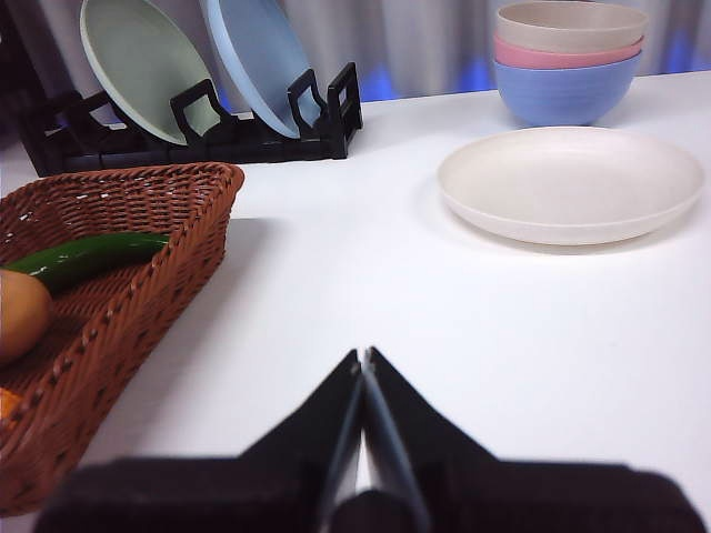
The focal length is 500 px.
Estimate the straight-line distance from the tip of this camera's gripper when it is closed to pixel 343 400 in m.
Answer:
0.035

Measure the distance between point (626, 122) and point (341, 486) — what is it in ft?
1.938

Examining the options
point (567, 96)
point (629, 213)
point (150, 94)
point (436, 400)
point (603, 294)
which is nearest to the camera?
point (436, 400)

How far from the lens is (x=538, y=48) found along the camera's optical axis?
494mm

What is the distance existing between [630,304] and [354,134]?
1.425ft

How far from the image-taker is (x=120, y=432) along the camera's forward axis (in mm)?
269

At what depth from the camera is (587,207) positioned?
40.5 cm

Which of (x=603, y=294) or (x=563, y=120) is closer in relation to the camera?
(x=603, y=294)

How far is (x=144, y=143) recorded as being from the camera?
2.125 feet

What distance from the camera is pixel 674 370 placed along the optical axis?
260 mm

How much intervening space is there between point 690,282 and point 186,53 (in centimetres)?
64.9

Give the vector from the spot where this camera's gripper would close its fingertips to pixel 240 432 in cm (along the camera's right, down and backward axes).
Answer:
(-6.4, 6.1, -12.5)

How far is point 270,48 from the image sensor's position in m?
0.621

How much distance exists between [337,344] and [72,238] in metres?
0.276

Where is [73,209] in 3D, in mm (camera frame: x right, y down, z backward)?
(-250, -48, -433)

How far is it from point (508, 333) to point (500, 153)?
24.6 centimetres

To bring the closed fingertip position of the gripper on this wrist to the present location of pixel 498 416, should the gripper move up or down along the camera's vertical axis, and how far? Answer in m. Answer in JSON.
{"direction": "down", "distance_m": 0.049}

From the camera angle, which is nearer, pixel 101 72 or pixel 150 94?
pixel 101 72

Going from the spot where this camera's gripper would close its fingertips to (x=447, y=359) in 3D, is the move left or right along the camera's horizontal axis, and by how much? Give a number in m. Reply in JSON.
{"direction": "right", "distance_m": 0.047}

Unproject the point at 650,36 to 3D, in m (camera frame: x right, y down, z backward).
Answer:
(0.386, -0.310, -0.677)

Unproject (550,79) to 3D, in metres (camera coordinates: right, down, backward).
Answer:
(0.185, -0.185, -0.501)

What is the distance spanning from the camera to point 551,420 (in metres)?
0.243

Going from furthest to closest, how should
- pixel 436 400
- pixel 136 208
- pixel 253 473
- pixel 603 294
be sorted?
pixel 136 208 → pixel 603 294 → pixel 436 400 → pixel 253 473

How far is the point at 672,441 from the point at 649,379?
0.124 ft

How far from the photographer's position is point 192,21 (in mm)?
742

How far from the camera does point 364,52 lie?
75.0cm

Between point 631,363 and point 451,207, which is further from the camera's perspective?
point 451,207
